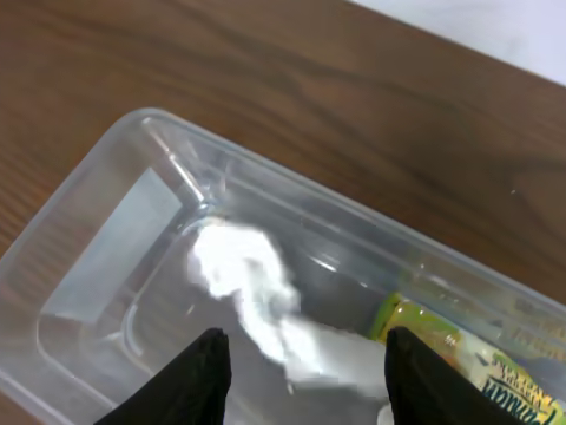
Input: Distance from the point at (199, 142) to the point at (197, 57), in mm?
Output: 177 millimetres.
Input: Which object, the point at (197, 57) or the point at (106, 327), has more distance to the camera?
Output: The point at (197, 57).
Input: The point at (545, 122) farther than the point at (41, 273) by, in mm?
Output: 110 millimetres.
Input: What is the distance between the point at (106, 327) and the point at (545, 122), measured point to point, in mm?
Output: 361 millimetres.
Input: How far does the camera sit from the point at (10, 241), in mm?
Output: 289 millimetres.
Input: What's the camera depth reading for the point at (170, 69), in mm?
Output: 338 millimetres.
